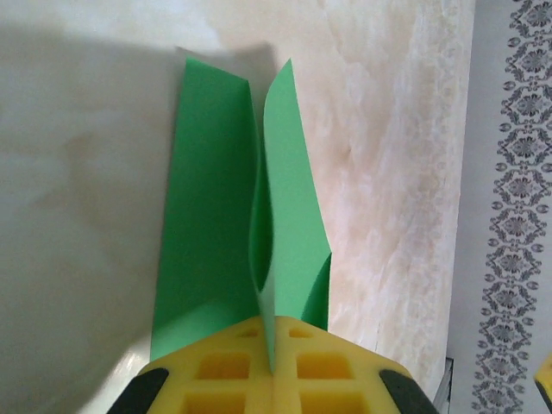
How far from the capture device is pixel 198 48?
0.097 m

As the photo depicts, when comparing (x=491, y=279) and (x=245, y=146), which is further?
(x=491, y=279)

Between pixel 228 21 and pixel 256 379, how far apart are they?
10.0 cm

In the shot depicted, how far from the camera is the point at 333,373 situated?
0.073 meters

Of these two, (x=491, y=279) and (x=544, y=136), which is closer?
(x=544, y=136)

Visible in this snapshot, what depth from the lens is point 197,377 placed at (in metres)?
0.065

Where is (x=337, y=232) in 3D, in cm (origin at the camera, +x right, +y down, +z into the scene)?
(3.6, 1.2, 18.1)

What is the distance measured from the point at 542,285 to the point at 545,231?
0.273 ft

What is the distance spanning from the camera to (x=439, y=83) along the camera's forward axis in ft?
1.075

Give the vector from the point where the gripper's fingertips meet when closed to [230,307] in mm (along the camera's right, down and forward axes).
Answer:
(-14, -2, 20)

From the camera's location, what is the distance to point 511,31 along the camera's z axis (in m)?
0.480

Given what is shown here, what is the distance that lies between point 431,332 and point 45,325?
0.450 m

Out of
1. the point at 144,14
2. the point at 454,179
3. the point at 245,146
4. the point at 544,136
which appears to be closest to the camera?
the point at 144,14

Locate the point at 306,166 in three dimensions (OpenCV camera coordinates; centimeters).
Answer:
(1.5, -1.8, 14.4)

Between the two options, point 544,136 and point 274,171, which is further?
point 544,136

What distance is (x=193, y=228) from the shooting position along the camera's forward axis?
100 millimetres

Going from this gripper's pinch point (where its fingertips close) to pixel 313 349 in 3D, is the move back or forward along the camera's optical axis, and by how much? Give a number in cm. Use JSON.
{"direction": "back", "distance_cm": 2.1}

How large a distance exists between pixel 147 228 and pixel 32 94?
0.039m

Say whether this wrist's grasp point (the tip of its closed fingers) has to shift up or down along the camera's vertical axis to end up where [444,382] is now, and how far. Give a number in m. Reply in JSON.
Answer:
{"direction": "down", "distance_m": 0.250}

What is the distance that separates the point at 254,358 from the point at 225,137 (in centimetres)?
6.5

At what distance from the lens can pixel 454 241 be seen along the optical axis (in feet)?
1.614

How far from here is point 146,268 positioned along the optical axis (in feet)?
0.298

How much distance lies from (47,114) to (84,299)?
4.2 centimetres

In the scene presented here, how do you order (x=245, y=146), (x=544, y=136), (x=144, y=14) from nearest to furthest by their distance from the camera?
(x=144, y=14)
(x=245, y=146)
(x=544, y=136)

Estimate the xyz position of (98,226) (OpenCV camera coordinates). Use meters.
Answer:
(-0.040, 0.004, 0.080)

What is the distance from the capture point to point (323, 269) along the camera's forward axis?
0.163 m

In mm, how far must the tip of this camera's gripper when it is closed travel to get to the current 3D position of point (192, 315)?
26
